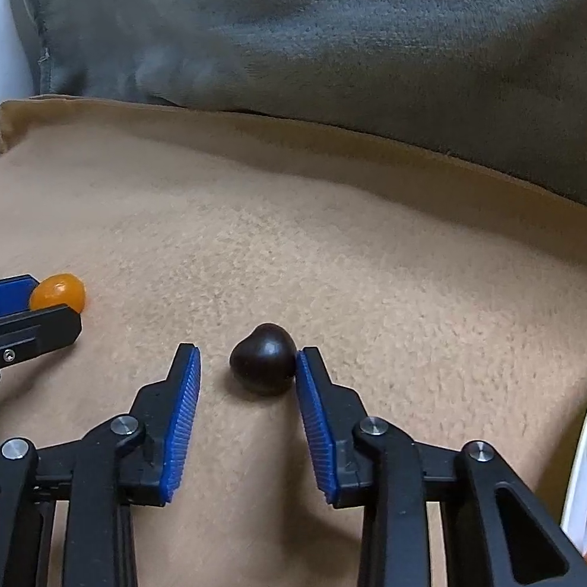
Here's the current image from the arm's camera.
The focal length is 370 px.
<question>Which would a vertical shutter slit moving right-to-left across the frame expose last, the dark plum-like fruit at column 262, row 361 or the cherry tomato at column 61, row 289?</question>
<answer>the cherry tomato</answer>
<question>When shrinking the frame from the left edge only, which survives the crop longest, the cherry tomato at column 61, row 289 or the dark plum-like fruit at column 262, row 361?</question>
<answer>the dark plum-like fruit</answer>
